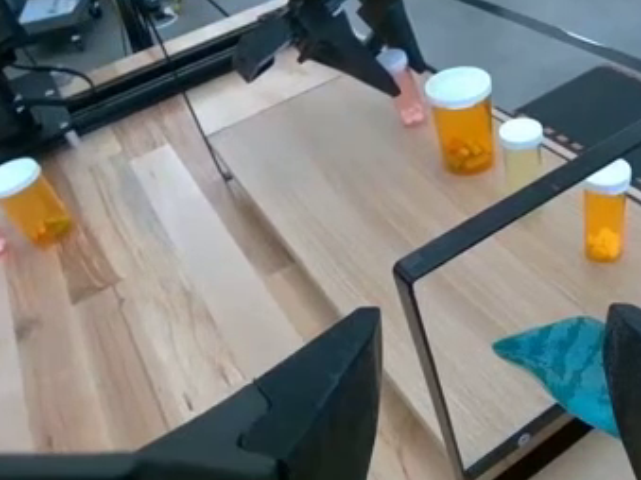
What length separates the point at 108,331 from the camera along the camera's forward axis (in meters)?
0.49

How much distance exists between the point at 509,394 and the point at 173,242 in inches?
13.54

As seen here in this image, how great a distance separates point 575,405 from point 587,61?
2.42 m

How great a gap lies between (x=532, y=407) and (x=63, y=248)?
17.76 inches

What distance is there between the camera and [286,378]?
78mm

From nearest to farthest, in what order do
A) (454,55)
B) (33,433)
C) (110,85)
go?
1. (33,433)
2. (110,85)
3. (454,55)

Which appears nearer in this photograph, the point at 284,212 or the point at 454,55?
the point at 284,212

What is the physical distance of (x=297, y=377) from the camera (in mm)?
79

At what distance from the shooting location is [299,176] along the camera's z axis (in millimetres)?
493

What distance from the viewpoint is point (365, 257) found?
40.5 cm

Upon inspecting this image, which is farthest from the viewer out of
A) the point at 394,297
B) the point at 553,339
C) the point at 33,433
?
the point at 33,433

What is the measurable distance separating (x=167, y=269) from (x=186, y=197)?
0.10 meters

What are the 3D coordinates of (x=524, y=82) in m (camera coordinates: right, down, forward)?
(0.774, -0.602, 2.228)

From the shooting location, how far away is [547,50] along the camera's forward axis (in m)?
2.37

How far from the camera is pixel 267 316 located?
45.6 cm

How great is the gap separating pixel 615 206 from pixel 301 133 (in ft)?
0.96

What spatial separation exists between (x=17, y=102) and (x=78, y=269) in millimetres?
264

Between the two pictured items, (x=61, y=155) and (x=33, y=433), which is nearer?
(x=33, y=433)

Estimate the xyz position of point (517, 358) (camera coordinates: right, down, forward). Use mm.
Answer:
(43, 26, 128)

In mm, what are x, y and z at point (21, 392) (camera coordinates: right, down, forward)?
(-202, 105, 470)

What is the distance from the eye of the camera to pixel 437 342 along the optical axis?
0.34 metres

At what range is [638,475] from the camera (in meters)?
0.08

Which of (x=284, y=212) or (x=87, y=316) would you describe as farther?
(x=87, y=316)
